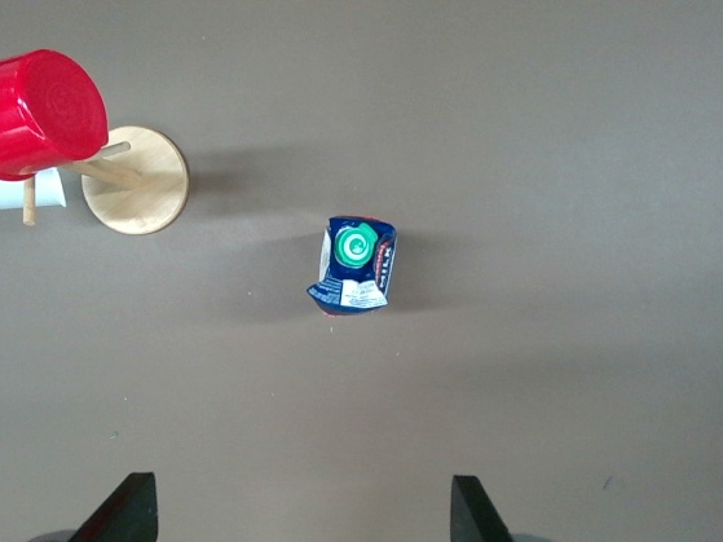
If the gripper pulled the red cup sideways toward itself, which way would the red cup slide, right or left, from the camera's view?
Right

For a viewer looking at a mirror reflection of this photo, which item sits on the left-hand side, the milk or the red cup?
The milk

